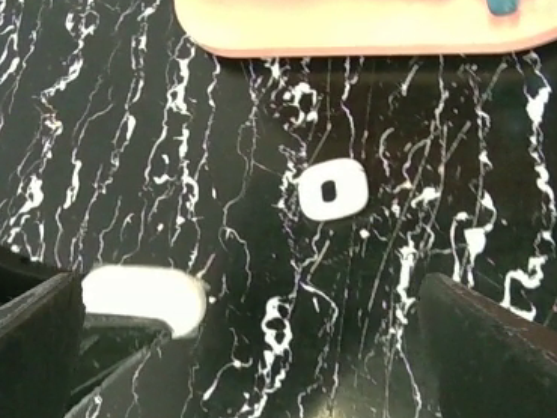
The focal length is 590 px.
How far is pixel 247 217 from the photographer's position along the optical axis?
1.636 ft

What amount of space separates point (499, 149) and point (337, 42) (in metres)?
0.15

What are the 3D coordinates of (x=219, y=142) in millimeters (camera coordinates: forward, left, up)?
(538, 55, 61)

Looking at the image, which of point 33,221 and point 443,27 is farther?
point 33,221

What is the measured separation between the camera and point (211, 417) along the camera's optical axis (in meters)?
0.45

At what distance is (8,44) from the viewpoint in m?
0.72

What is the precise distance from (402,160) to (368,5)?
134mm

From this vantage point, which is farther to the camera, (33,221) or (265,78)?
(33,221)

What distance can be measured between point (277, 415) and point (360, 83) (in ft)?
0.90

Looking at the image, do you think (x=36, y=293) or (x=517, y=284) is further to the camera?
(x=517, y=284)

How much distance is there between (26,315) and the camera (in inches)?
4.46

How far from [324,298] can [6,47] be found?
1.758ft

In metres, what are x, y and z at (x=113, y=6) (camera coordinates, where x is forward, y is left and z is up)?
(0.663, 0.188, 0.231)

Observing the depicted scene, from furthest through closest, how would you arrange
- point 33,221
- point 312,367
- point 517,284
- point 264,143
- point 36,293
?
point 33,221
point 264,143
point 312,367
point 517,284
point 36,293

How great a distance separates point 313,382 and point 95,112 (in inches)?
14.50

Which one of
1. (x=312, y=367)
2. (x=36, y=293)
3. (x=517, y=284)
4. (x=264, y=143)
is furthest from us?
(x=264, y=143)

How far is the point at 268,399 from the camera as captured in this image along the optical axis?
438 mm

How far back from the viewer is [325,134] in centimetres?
49.6

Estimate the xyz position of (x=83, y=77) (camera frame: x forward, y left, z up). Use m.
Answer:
(0.643, 0.216, 0.146)

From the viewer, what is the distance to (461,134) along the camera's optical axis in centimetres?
44.9

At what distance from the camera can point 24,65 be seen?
69.2cm

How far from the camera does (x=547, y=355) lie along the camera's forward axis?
91mm

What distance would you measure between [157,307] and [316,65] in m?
0.30
